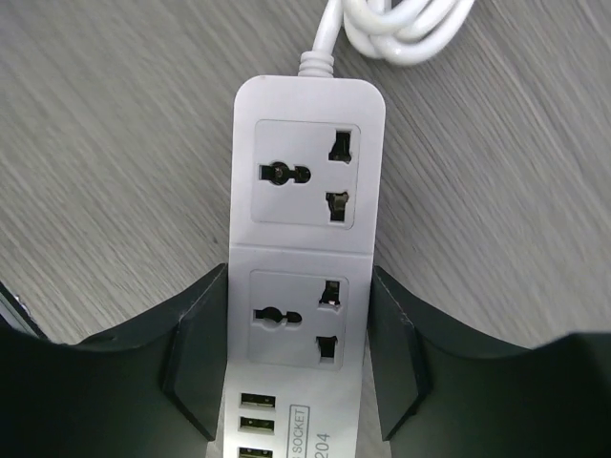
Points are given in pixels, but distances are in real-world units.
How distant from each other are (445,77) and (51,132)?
0.525 ft

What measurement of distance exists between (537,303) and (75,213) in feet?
0.65

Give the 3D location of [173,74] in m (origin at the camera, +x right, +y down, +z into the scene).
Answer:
(-0.053, -0.061, 0.147)

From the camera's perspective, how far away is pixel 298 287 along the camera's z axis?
0.405 feet

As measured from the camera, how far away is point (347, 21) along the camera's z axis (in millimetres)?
133

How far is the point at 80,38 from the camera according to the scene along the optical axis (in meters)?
0.15

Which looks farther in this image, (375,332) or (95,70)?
(95,70)

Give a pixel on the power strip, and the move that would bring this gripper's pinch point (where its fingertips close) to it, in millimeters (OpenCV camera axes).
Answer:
(305, 181), offset (2, -33, -29)

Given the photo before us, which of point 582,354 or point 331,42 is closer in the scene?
point 582,354

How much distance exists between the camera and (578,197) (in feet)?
0.49

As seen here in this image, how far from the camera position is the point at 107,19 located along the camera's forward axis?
14.5 cm

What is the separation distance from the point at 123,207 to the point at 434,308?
5.02 inches

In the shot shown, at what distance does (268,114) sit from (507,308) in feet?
0.41

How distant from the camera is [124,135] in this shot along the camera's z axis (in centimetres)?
15.1

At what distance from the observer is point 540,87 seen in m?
0.14

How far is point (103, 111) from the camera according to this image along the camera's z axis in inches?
5.90

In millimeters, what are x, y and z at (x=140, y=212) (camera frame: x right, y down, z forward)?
(-69, -7, 155)
